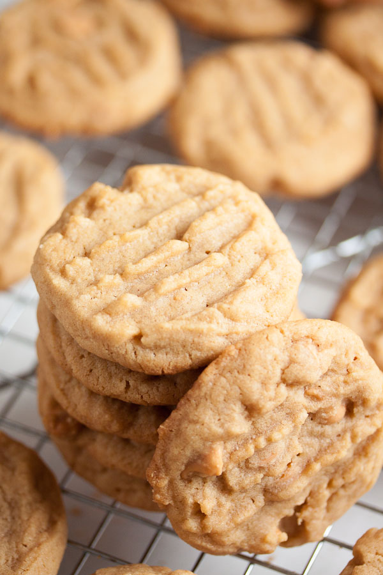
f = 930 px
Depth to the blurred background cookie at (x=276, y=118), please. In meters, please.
0.340 m

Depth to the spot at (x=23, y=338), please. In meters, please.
0.310 m

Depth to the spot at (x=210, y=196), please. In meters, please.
0.232 m

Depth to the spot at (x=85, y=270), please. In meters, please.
0.220 m

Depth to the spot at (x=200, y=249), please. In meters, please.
0.223 m

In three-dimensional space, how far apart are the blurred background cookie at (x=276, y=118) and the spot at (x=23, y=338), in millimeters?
121 mm

